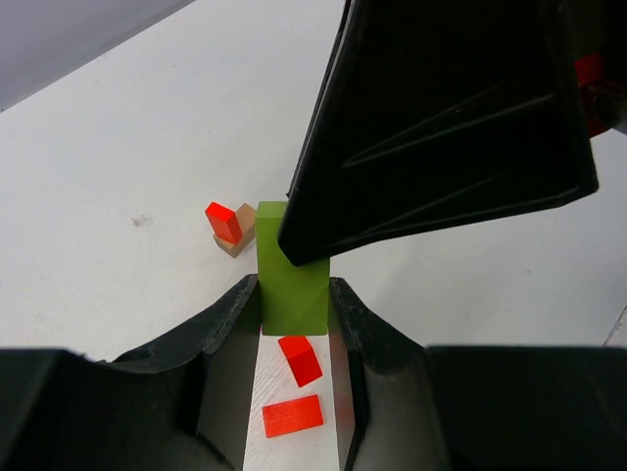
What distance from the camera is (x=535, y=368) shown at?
0.033m

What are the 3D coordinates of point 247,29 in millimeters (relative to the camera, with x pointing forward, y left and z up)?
(557, 91, 310)

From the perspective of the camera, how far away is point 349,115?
0.296 feet

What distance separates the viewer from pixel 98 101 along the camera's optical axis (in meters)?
0.494

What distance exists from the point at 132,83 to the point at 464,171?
0.534m

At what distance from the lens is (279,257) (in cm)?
12.7

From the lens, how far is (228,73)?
519 millimetres

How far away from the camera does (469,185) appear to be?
9.5 cm

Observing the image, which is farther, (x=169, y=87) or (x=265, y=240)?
(x=169, y=87)

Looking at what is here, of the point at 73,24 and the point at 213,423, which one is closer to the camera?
the point at 213,423

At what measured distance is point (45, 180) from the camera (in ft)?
1.447

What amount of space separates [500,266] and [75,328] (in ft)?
1.424

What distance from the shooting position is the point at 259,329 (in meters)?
0.137

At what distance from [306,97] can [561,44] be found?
461mm

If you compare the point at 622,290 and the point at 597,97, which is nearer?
the point at 597,97

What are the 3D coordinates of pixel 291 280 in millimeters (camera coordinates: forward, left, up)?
(131, 6, -13)

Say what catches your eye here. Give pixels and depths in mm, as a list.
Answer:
- lime-green block (292,280): 131 mm

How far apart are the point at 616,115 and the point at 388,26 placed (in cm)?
5.3
